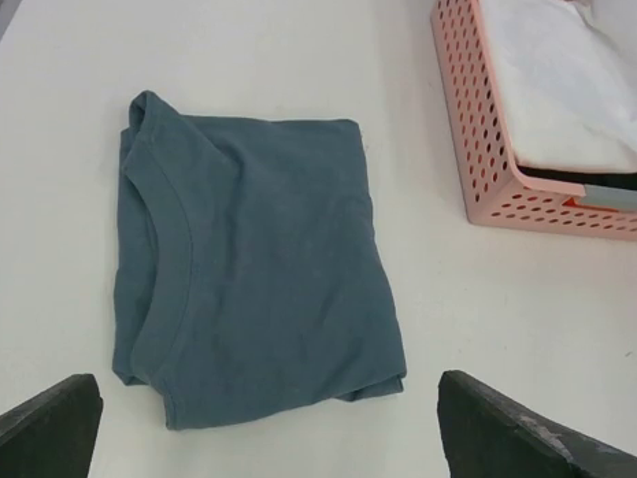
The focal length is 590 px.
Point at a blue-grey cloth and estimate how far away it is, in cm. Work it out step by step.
Position in the image: (255, 306)
Edge pixels: (119, 260), (378, 260)
Size in pixels = 378 − 119 = 259 px
Actual size ≈ 19.5 cm
Distance from the camera = focal length × actual size ÷ size in pixels = 590 × 19.5 ÷ 259 = 44.4 cm
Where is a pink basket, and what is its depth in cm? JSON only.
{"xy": [514, 200], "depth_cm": 49.5}
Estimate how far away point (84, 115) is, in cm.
48.8
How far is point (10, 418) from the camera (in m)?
0.109
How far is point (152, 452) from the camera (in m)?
0.398
